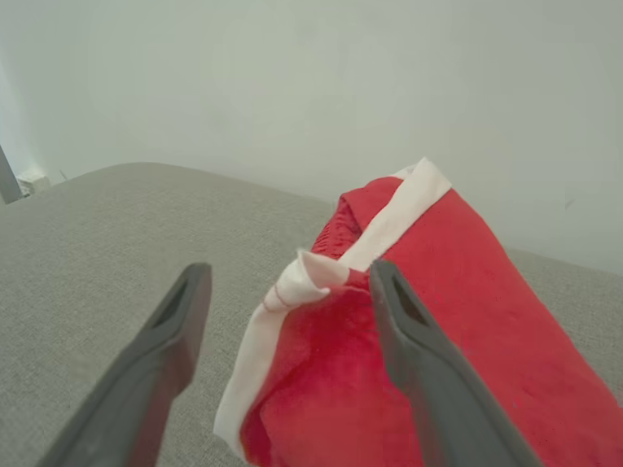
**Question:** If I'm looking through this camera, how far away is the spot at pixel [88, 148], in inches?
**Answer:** 33.4 in.

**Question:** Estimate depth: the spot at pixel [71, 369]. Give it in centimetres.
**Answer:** 21.4 cm.

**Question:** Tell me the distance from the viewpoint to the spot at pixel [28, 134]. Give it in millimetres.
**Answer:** 962 mm.

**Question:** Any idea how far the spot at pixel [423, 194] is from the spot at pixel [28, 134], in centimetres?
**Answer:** 109.1 cm.

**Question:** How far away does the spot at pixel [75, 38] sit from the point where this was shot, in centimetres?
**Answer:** 72.7 cm.

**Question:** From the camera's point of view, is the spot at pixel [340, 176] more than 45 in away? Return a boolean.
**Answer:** False

